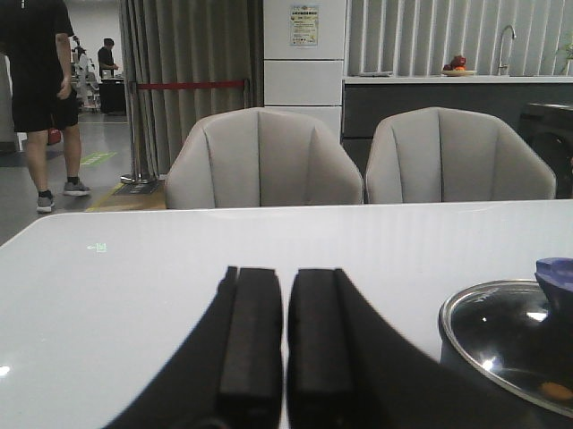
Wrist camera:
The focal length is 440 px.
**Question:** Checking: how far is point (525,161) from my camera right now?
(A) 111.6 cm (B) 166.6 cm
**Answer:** A

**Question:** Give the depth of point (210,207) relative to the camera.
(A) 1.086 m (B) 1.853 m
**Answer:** A

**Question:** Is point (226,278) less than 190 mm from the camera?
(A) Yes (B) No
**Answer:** A

